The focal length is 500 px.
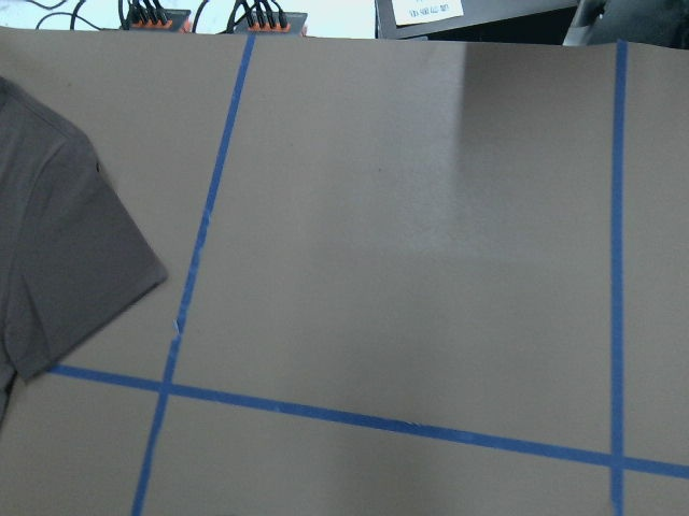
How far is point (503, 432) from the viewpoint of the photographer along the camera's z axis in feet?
1.387

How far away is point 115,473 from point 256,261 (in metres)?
0.234

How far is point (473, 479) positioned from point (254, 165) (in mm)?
369

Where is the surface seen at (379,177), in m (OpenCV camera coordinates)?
(0.034, -0.080, 0.507)

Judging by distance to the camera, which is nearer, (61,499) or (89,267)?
(61,499)

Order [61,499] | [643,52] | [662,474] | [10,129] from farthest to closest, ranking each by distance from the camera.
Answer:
[10,129], [643,52], [61,499], [662,474]

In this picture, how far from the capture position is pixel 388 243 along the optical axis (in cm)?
48.5

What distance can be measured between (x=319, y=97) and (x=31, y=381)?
0.416 metres

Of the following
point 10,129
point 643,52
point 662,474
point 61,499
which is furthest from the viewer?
point 10,129

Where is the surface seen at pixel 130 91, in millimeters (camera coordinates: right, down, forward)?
(-252, -193, 582)

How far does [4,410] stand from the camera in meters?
0.490

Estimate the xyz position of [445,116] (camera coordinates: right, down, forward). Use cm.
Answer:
(10.3, -14.5, 51.6)

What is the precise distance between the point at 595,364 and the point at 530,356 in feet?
0.178

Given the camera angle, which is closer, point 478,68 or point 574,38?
point 478,68

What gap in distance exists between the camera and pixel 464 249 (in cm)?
47.3

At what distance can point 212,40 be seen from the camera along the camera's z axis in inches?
23.11

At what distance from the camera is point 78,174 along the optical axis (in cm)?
55.9

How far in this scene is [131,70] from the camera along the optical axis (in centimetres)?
59.1

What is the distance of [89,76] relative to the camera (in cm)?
59.7

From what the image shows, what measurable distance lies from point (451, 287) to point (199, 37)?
1.370 ft

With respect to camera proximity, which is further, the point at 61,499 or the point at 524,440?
the point at 61,499

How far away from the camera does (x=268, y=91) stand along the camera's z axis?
55.6 centimetres

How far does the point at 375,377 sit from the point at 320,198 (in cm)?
18.7
